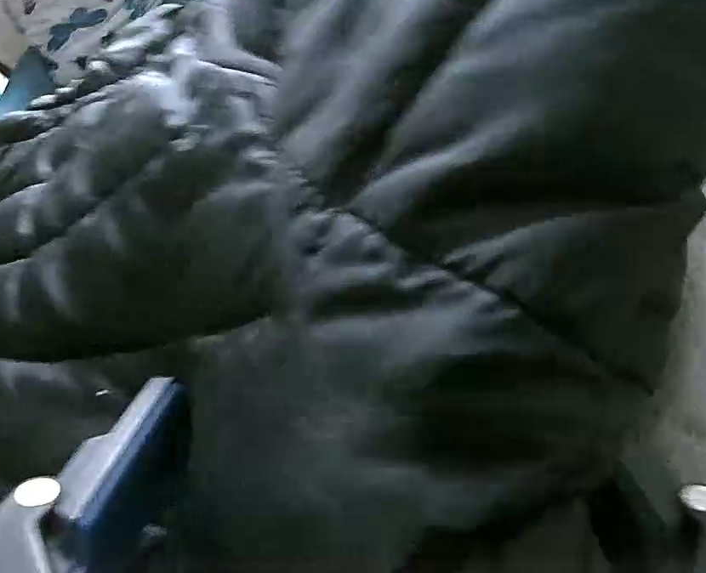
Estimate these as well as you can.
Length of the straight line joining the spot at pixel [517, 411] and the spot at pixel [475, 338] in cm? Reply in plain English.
A straight line from the spot at pixel [517, 411] to the spot at pixel [475, 338] would be 1.4 cm long.
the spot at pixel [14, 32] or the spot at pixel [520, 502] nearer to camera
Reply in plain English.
In the depth comparison of the spot at pixel [14, 32] and the spot at pixel [520, 502], the closer one is the spot at pixel [520, 502].
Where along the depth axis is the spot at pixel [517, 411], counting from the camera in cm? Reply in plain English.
In this image, the depth of the spot at pixel [517, 411] is roughly 7.7 cm.
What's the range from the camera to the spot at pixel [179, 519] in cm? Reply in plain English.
The scene depth at the spot at pixel [179, 519] is 9.8 cm.
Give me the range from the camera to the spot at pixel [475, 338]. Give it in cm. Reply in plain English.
The scene depth at the spot at pixel [475, 338] is 7.7 cm.
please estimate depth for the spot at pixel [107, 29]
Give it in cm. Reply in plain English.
The spot at pixel [107, 29] appears at a camera distance of 124.1 cm.
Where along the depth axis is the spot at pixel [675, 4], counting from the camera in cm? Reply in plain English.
The picture puts the spot at pixel [675, 4] at a depth of 6.2 cm.
